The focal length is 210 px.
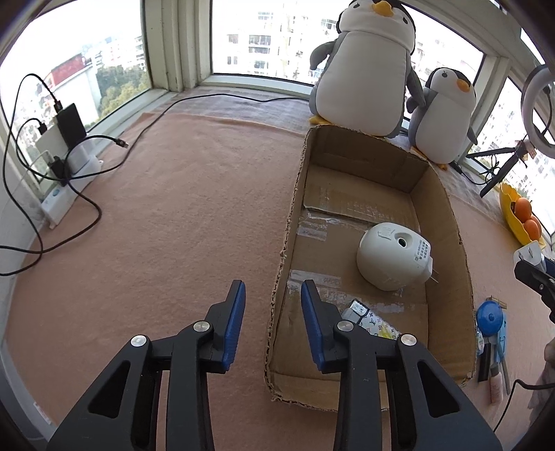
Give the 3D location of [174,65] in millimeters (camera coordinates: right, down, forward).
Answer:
(-233, -390, 348)

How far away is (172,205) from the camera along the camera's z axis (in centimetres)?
21.8

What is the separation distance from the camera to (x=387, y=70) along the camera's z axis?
232 millimetres

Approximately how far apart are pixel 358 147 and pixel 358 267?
0.147 meters

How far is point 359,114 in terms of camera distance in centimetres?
30.1

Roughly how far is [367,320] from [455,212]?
10.92 inches

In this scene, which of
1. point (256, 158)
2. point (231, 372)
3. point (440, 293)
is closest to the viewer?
point (231, 372)

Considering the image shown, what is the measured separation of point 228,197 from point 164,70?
420 mm

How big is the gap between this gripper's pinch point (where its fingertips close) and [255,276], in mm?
55

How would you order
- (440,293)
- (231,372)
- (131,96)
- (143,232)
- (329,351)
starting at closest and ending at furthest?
1. (329,351)
2. (231,372)
3. (440,293)
4. (143,232)
5. (131,96)

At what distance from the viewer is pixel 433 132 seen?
28.9 centimetres

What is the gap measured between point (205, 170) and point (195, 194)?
0.134 feet

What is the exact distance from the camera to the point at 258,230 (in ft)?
0.686

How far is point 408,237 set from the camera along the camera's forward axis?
6.16 inches

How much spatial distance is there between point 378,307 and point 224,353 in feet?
0.502

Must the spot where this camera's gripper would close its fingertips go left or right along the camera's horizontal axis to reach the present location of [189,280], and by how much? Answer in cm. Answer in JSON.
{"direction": "left", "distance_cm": 7.3}

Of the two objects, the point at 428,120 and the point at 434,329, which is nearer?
the point at 434,329

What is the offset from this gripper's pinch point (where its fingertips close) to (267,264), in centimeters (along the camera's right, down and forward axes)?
(-0.5, -0.4, 5.9)

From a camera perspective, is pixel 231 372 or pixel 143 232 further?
pixel 143 232

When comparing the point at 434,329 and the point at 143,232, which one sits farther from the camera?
the point at 143,232

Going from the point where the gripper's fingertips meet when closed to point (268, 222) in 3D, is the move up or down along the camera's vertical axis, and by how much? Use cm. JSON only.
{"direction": "up", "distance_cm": 4.4}

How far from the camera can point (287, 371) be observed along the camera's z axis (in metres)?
0.135

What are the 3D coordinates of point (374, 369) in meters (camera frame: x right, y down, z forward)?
(0.032, 0.044, 0.052)

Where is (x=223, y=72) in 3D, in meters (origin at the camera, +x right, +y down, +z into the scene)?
(-0.129, -0.410, 0.431)

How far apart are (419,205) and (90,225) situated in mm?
416

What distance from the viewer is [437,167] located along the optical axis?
333mm

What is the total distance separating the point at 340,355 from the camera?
65 mm
